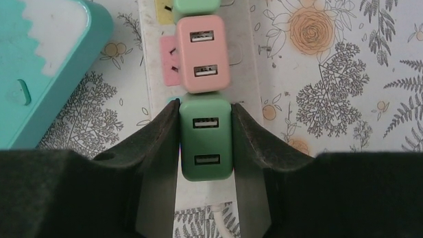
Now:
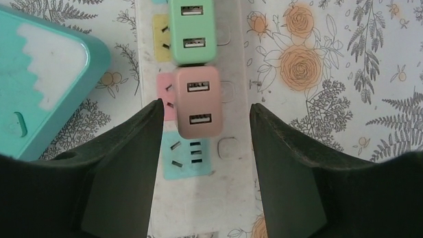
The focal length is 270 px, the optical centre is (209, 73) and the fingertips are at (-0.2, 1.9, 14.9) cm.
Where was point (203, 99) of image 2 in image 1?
[207, 49]
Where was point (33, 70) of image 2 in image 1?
[34, 36]
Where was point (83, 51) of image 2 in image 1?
[83, 11]
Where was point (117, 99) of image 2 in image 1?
[122, 70]
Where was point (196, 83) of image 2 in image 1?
[200, 33]
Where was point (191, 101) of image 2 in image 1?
[195, 52]
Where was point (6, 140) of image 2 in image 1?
[10, 109]
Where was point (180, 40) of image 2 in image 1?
out of view
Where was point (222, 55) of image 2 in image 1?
[227, 15]
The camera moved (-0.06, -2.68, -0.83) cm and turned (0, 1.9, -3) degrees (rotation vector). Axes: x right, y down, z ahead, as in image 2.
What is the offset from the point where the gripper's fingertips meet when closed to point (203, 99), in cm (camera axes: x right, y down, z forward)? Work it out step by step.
Same point in image 1: (207, 49)
Lens distortion: small
Without the rotation = (207, 49) rotated by (0, -1.9, 3) degrees = (199, 49)
Parallax in y = 49 - 99 = -50 px
Pixels from centre = 49 - 73 = -24 px
Depth = (focal length × move down - pixels from centre × move ahead) / parallax = (270 × (-2.68) - (-24) × (-0.83)) / (-50) = (-723.6 - 19.92) / (-50) = -743.52 / (-50) = 14.9 cm
Right of the camera = (x - centre x) × depth / focal length = (203 - 209) × 14.9 / 270 = -0.3 cm
Down from the camera = (y - centre y) × depth / focal length = (99 - 73) × 14.9 / 270 = 1.4 cm
Offset = (right, down, depth) - fingertips = (-0.3, 1.4, 14.9) - (-0.2, 1.9, 14.9) = (-0.1, -0.5, 0.0) cm
Between the fingers? yes
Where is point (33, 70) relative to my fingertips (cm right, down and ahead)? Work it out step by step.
Same point in image 1: (34, 36)
Lens distortion: small
Without the rotation = (34, 36) rotated by (0, -1.9, 3) degrees = (23, 26)
Parallax in y = 26 - 70 = -44 px
Pixels from centre = 26 - 73 = -47 px
Depth = (focal length × move down - pixels from centre × move ahead) / parallax = (270 × (-2.68) - (-47) × (-0.83)) / (-44) = (-723.6 - 39.01) / (-44) = -762.61 / (-44) = 17.3 cm
Right of the camera = (x - centre x) × depth / focal length = (33 - 209) × 17.3 / 270 = -11.3 cm
Down from the camera = (y - centre y) × depth / focal length = (70 - 73) × 17.3 / 270 = -0.2 cm
Offset = (right, down, depth) - fingertips = (-11.3, -0.2, 17.3) - (-0.2, 1.9, 14.9) = (-11.1, -2.1, 2.4) cm
Between the fingers? no
